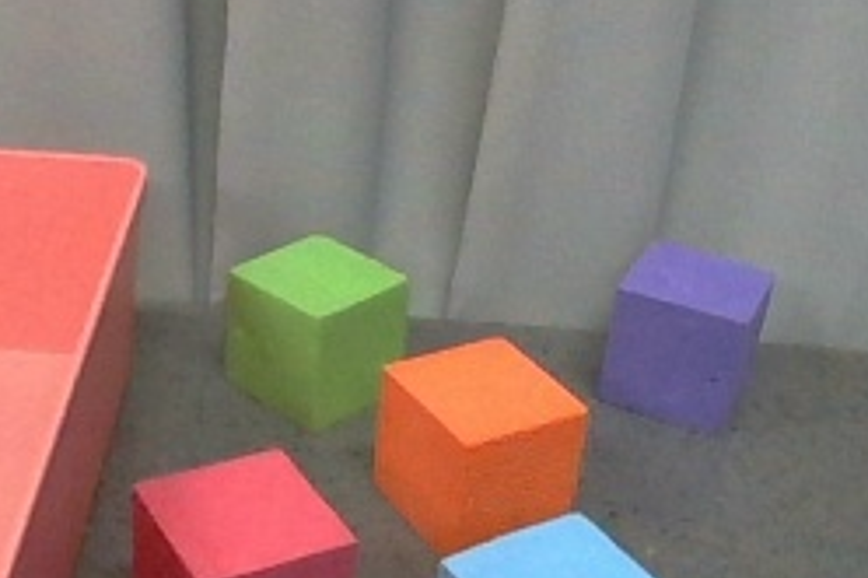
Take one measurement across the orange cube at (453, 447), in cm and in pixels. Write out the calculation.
Physical size: about 9.4 cm
Opposite edges: (375, 474), (584, 404)
Size in the image = sqrt((584 - 375)^2 + (474 - 404)^2) = 220 px
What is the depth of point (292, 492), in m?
0.497
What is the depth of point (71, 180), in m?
0.634
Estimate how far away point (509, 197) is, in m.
0.691
